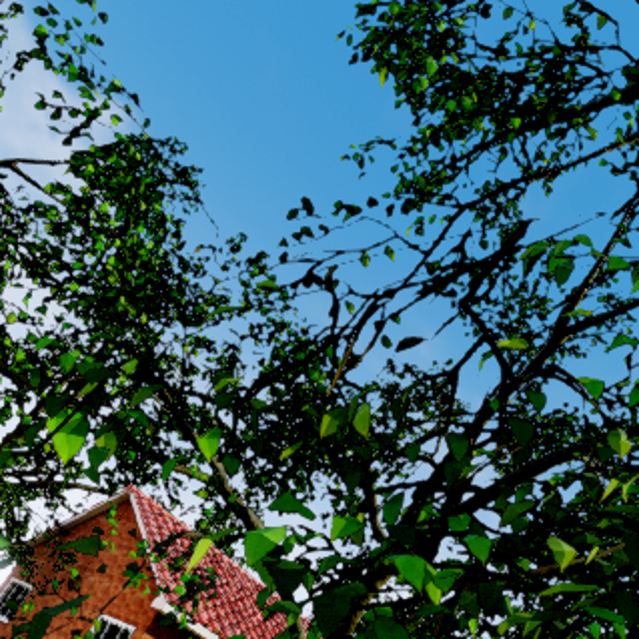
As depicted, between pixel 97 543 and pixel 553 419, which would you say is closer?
pixel 97 543

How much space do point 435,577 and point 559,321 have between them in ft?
27.6

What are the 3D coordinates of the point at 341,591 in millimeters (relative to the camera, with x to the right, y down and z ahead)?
(47, 572, 1255)

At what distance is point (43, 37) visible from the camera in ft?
23.0

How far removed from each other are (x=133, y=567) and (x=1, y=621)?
19132mm

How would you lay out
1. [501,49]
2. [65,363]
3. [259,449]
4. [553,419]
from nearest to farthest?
[65,363] < [259,449] < [501,49] < [553,419]

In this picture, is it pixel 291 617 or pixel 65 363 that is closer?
pixel 291 617

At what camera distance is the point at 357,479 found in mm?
2373

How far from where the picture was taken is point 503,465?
14551 mm

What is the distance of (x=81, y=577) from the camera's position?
65.1 ft

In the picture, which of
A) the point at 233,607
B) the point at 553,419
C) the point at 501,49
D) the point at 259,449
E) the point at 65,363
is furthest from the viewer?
the point at 233,607

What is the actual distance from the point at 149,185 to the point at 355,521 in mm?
5300

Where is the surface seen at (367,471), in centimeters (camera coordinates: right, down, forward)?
(98, 311, 1245)

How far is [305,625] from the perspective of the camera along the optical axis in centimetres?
2467

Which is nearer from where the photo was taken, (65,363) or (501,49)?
(65,363)

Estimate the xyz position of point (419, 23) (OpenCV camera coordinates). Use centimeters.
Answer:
(68, -189, 466)

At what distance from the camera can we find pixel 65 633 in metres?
18.1

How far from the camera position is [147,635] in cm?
1593

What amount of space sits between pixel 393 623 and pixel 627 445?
1.18 meters

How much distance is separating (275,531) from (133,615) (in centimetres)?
1813

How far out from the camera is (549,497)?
2.70 metres

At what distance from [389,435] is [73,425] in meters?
1.07

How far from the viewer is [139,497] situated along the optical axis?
2105cm
